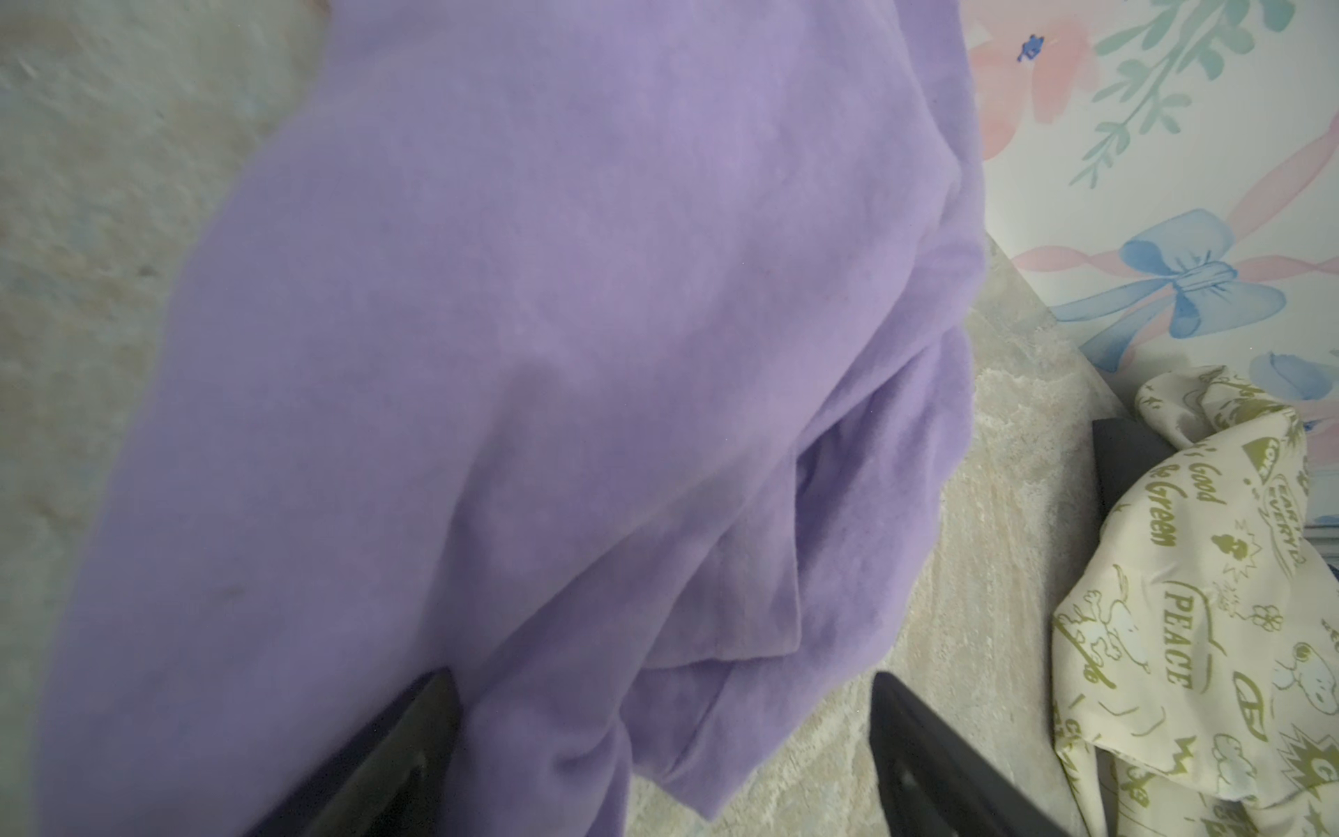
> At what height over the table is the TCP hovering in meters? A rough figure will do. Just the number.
0.04
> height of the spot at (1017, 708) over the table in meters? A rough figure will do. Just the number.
0.00
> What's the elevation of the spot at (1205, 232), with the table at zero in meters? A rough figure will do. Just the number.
0.08
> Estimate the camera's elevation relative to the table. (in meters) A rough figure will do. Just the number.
0.12
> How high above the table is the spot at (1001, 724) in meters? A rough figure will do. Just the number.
0.00
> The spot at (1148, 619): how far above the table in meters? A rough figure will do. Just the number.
0.04
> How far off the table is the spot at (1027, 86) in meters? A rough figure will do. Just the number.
0.05
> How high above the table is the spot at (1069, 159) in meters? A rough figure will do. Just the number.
0.04
